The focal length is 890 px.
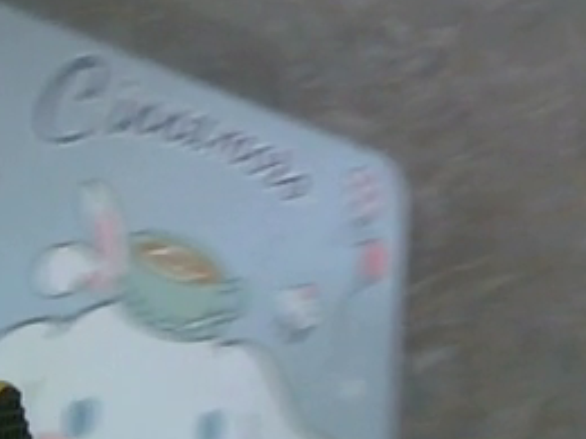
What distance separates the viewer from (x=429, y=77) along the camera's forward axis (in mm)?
422

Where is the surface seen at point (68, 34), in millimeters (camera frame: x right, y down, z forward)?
(-51, -42, 201)

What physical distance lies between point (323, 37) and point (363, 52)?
25mm

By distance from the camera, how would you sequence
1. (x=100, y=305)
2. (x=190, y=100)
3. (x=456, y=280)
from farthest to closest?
(x=456, y=280)
(x=190, y=100)
(x=100, y=305)

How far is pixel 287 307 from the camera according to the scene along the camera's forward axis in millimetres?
240

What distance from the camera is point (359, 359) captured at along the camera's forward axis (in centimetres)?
25.7

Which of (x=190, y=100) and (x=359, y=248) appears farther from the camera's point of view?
(x=359, y=248)

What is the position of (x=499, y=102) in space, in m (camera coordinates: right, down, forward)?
(0.109, -0.062, 0.461)

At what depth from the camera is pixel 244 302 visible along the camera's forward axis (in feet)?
0.755

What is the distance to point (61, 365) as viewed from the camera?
19.5 cm

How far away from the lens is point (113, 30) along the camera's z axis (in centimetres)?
30.0

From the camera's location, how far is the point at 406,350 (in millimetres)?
387

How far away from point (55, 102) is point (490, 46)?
1.036 ft

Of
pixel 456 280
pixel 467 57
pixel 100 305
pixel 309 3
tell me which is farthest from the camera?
pixel 467 57

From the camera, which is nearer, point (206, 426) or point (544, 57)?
point (206, 426)

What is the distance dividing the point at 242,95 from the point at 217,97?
108 mm

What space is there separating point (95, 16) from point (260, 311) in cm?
12.5

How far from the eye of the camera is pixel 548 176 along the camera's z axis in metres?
0.487

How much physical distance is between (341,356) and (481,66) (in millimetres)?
249

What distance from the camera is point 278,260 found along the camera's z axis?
0.785 ft

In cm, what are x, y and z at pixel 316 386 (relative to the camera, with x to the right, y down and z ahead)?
(0.7, 4.4, 24.5)

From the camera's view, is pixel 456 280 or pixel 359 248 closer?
pixel 359 248

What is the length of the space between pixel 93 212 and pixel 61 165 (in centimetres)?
1.3
